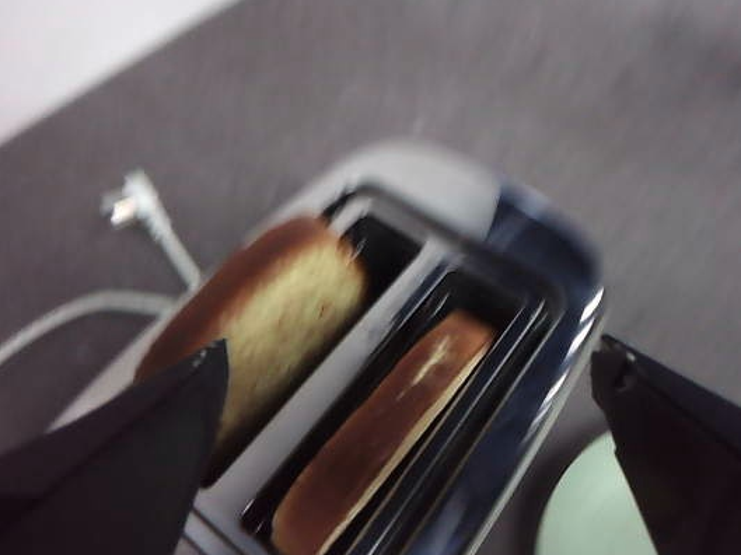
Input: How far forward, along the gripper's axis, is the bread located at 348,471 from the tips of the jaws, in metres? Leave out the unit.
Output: 0.060
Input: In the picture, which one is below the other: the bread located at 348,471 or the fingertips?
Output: the bread located at 348,471
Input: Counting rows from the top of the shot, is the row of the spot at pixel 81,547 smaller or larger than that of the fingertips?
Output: larger
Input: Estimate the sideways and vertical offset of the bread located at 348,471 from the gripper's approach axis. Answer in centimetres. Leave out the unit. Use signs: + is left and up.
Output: [2.2, -8.1]
